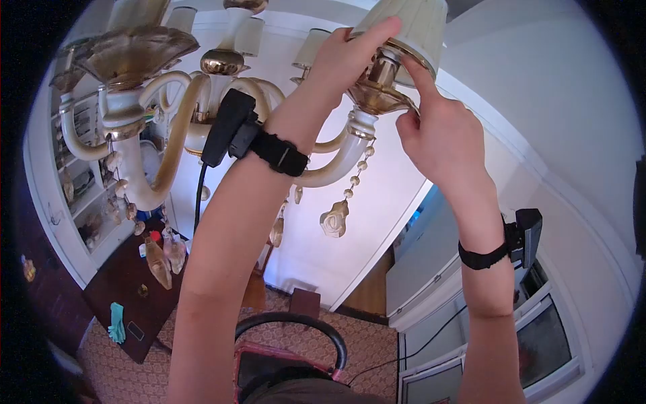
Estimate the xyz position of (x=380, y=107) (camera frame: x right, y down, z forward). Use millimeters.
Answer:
(56, -121, 228)

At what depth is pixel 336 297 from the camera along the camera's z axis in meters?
2.351

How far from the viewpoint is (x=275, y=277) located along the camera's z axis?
2246 millimetres

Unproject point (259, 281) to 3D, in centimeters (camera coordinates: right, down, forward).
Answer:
(-79.3, 78.9, 199.9)

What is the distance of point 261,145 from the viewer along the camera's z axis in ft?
0.546

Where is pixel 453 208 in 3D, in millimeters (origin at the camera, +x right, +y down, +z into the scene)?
(113, 1, 175)

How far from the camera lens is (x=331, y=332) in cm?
61.3

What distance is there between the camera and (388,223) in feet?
4.941

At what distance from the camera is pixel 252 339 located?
6.002 feet

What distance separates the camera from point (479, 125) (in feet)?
0.538

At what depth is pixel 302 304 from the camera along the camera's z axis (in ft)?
6.474

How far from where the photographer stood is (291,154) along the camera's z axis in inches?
7.06
